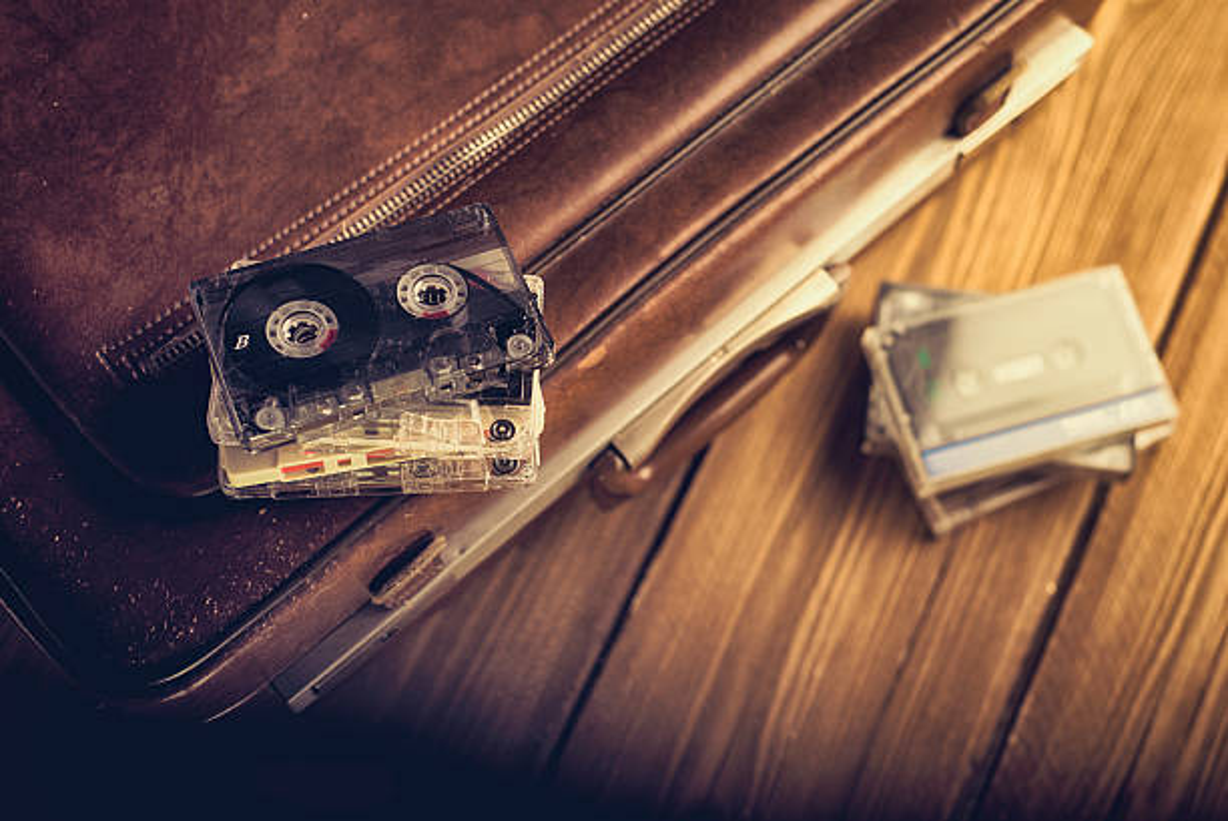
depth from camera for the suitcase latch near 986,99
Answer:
385 millimetres
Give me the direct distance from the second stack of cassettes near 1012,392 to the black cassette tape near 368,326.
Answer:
254 millimetres
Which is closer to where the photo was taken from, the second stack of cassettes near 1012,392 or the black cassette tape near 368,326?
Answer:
the black cassette tape
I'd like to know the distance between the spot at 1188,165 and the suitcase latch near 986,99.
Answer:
143 millimetres
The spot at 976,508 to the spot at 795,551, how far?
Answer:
74 millimetres
